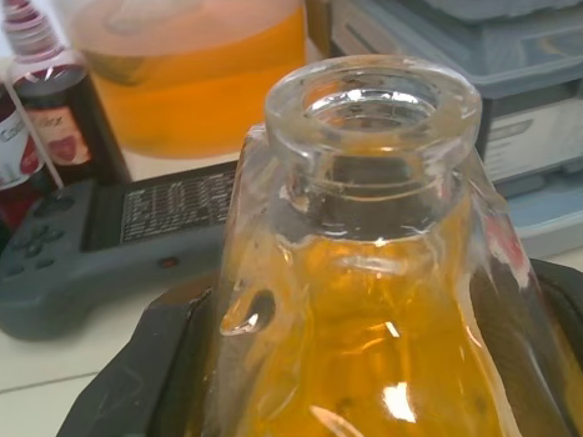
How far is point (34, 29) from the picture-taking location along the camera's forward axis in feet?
0.79

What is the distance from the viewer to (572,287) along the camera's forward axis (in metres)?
0.07

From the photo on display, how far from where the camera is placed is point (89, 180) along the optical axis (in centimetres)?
28.3

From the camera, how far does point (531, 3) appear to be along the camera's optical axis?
0.22 m

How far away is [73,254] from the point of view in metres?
0.23

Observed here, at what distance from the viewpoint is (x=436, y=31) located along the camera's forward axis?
24.6 centimetres

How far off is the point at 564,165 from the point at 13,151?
0.879 feet

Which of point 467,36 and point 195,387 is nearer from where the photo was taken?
point 195,387

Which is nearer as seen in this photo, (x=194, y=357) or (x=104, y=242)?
(x=194, y=357)

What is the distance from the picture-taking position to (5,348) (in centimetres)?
24.7

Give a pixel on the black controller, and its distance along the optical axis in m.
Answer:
(97, 240), 0.245 m

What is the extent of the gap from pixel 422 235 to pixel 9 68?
0.819ft

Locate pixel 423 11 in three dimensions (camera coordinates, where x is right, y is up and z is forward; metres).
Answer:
(0.068, 0.107, 0.253)

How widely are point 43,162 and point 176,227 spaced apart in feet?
0.28

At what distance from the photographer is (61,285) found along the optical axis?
220 millimetres

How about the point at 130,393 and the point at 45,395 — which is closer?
the point at 130,393

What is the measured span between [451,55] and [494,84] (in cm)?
3.7

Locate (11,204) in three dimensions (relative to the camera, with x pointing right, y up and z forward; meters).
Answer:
(-0.145, 0.007, 0.262)
